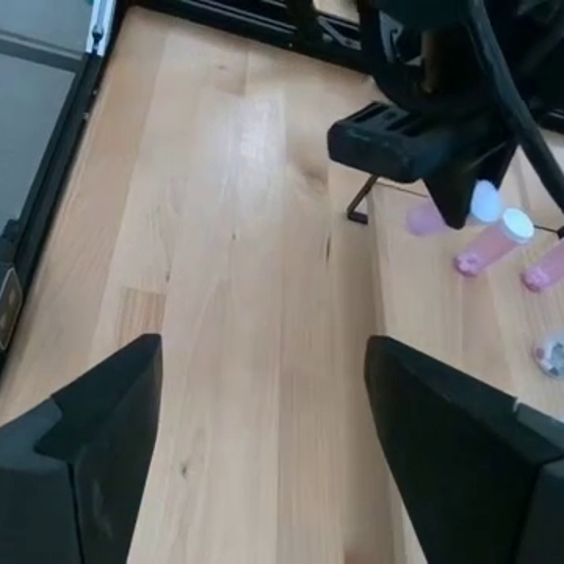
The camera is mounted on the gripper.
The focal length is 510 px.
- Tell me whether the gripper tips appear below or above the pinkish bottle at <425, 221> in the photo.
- The gripper tips appear below the pinkish bottle at <425, 221> in the photo.
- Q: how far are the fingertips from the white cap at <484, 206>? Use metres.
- approx 0.278 metres
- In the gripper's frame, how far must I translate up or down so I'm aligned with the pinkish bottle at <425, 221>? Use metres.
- Shift 0.033 metres down.
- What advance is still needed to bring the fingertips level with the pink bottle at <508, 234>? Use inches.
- Approx. 10.9 inches.
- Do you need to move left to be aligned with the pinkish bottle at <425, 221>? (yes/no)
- No
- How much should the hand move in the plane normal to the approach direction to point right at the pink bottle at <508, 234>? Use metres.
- Go 0.214 metres right and 0.044 metres down.
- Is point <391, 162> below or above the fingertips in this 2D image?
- Point <391, 162> appears above the fingertips in the 2D image.
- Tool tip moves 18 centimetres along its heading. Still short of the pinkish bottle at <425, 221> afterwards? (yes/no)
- Yes
